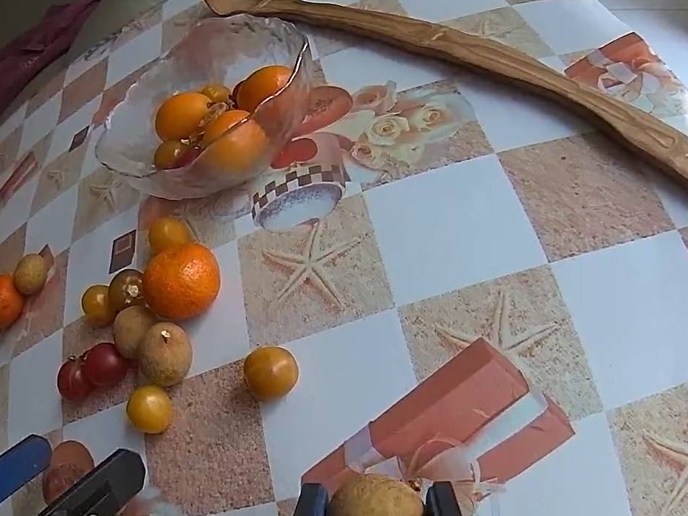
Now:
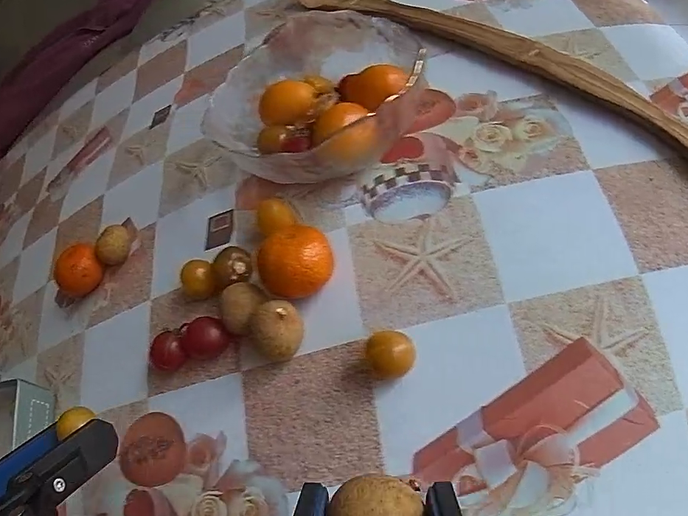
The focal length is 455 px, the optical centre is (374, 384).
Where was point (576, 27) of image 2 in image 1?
[488, 7]
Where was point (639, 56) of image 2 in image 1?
[556, 30]
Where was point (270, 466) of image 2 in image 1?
[168, 492]
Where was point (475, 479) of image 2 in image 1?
hidden
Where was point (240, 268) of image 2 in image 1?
[134, 291]
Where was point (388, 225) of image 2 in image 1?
[277, 234]
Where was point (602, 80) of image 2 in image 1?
[509, 58]
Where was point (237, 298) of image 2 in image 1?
[128, 322]
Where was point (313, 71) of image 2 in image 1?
[216, 79]
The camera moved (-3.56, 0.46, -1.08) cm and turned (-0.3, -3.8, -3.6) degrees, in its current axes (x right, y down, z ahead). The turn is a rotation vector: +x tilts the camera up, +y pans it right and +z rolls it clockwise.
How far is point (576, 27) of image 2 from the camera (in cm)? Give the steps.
In image 1: (488, 7)
Lens distortion: too large to triangulate
Estimated depth ≈ 21.7 cm
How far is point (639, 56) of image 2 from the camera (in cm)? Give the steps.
In image 1: (556, 30)
Lens distortion: too large to triangulate
Estimated depth ≈ 19.8 cm
